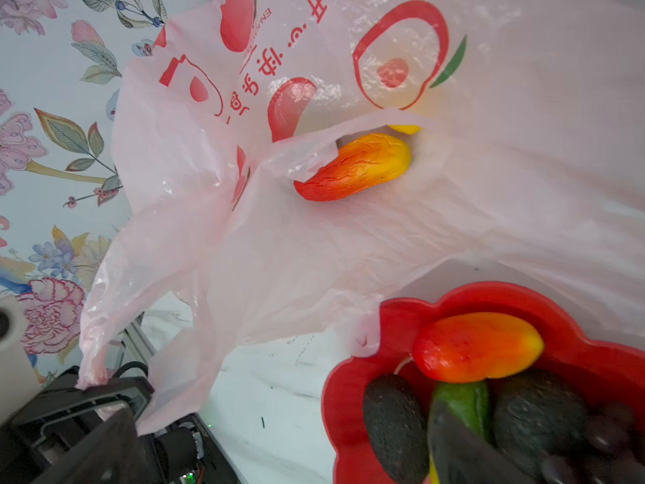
When packing items in order from the camera's right side to its left side, would the gripper be packed before the orange mango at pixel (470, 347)? -> No
If you had to nudge the orange mango out of the gripper's reach, which direction, right or left, in the camera frame would you nudge it? -> Right
Does the part of the plastic bag at pixel (596, 220) fall inside the left half of the frame? -> No
